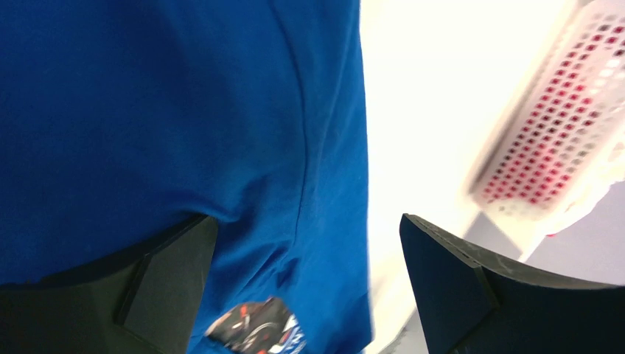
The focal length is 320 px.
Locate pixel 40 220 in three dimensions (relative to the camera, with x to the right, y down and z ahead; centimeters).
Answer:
(-8.4, 1.3, 9.7)

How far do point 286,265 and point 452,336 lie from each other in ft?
0.409

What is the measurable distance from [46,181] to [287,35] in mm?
95

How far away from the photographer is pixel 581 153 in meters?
0.373

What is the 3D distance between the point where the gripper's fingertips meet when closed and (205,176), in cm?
4.9

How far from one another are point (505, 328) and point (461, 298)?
0.020 meters

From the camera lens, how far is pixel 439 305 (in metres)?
0.103

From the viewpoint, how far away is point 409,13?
0.557 feet

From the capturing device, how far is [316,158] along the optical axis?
16.6cm

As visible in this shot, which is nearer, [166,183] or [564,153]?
[166,183]

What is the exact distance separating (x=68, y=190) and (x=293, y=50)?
0.307ft

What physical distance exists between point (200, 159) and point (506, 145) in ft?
1.450

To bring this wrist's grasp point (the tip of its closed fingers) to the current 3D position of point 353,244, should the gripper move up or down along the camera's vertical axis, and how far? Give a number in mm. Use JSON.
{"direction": "down", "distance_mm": 35}

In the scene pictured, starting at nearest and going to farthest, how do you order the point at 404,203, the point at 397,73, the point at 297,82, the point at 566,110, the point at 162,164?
the point at 162,164
the point at 297,82
the point at 397,73
the point at 404,203
the point at 566,110

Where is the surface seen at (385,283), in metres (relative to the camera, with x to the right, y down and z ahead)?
(0.098, 0.141, 0.421)

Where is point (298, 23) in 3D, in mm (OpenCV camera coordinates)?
(-6, -61, 125)

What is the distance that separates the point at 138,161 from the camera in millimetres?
107

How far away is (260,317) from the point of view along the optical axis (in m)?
0.212

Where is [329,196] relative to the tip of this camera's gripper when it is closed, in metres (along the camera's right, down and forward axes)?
(0.014, -0.006, 0.051)

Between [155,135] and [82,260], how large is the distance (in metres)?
0.051

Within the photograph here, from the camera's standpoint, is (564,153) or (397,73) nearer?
(397,73)

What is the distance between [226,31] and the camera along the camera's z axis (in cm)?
10.6

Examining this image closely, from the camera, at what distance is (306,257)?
217 mm

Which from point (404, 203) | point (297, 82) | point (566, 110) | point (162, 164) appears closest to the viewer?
point (162, 164)

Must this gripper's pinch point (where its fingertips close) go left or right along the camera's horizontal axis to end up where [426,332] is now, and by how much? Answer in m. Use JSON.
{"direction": "right", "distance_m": 0.044}

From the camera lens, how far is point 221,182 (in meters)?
0.132

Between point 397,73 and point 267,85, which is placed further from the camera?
point 397,73
